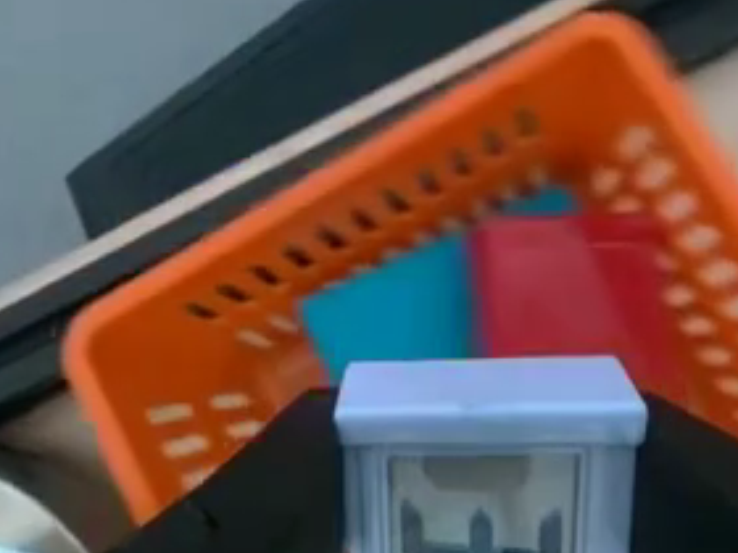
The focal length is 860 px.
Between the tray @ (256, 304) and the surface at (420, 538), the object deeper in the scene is the tray @ (256, 304).
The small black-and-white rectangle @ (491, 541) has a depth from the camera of 3.9 in.
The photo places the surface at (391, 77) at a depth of 22.7 in.
